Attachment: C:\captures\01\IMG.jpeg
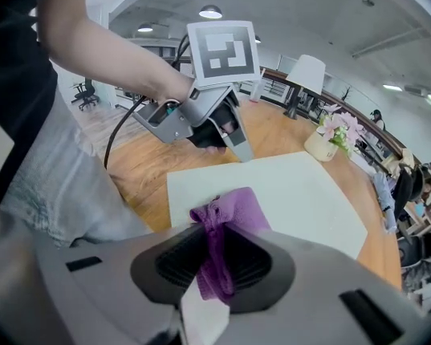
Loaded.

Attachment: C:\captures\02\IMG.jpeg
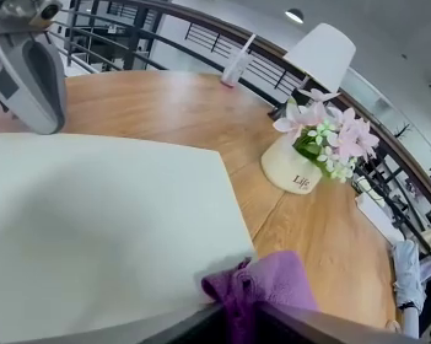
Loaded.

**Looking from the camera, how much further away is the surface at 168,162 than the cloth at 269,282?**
About 9.5 cm.

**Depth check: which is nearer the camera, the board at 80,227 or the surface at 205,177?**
The board at 80,227.

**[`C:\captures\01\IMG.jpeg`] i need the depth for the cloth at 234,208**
About 12.3 cm.

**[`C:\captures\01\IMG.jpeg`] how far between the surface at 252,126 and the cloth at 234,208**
About 40.4 cm.

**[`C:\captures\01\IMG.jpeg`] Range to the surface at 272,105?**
About 73.7 cm.

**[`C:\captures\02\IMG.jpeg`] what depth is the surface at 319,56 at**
About 52.0 cm.

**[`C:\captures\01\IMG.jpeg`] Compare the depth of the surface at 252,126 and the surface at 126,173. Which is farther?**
The surface at 252,126.

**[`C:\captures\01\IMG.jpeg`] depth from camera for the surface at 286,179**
About 19.6 cm.

